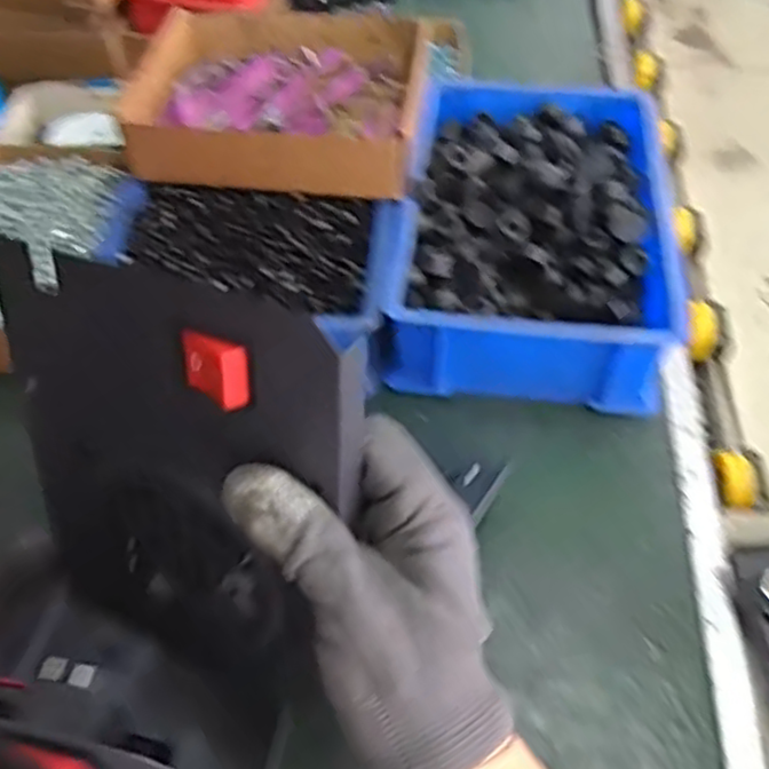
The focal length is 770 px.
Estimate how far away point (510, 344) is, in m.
0.571
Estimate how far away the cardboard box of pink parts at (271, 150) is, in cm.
63.3
